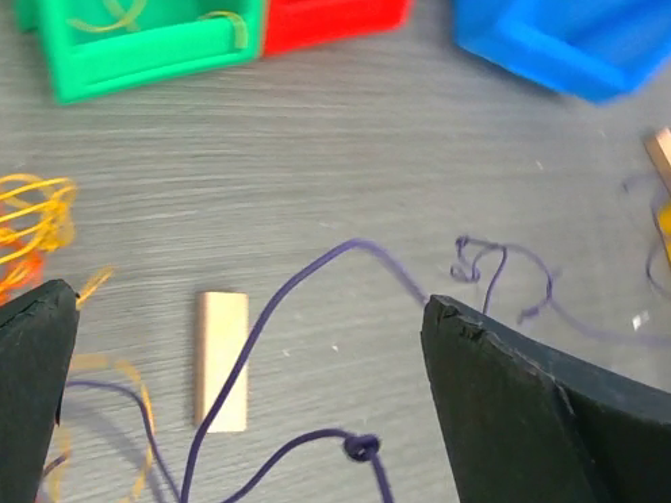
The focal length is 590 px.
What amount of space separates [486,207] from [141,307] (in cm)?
27.5

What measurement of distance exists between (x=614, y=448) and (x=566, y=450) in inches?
0.44

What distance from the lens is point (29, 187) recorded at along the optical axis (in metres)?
0.282

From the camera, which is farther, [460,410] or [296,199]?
[296,199]

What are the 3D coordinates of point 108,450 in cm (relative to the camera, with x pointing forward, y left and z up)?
(28.9, 11.6, -10.2)

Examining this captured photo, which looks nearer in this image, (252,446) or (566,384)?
(566,384)

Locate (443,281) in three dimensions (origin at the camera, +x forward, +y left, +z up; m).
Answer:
(0.427, -0.074, -0.021)

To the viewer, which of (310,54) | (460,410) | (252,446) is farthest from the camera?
(310,54)

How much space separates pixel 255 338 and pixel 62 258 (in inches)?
4.61

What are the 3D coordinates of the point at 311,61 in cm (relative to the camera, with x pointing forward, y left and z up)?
(39.5, 1.7, 13.0)

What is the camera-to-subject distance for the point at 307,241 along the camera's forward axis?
372mm

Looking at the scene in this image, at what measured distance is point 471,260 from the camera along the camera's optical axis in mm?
445

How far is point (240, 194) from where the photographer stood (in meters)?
0.351

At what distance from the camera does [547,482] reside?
91 millimetres

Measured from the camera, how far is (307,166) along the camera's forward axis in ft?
1.249

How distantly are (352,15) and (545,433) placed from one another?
329 millimetres

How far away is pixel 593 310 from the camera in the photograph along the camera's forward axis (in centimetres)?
51.0

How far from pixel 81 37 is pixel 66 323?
235 mm

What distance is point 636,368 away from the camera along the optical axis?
527 millimetres

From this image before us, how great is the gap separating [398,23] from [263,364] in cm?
24.4

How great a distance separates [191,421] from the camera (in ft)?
1.033

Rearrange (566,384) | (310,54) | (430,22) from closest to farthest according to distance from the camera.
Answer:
(566,384)
(310,54)
(430,22)
